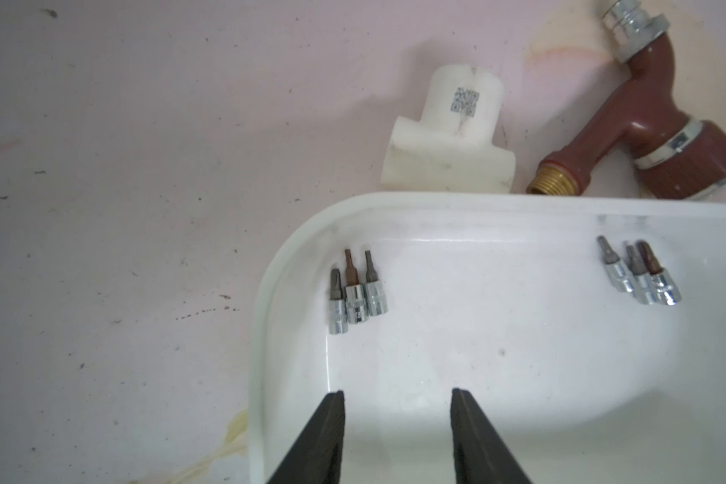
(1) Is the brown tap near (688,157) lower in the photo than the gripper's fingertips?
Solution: no
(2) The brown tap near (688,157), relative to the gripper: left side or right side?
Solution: right
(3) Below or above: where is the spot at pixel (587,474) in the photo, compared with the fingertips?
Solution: below
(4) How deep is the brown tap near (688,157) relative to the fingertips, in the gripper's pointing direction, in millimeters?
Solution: 85
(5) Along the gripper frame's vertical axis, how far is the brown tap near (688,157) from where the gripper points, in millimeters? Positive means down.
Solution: -61
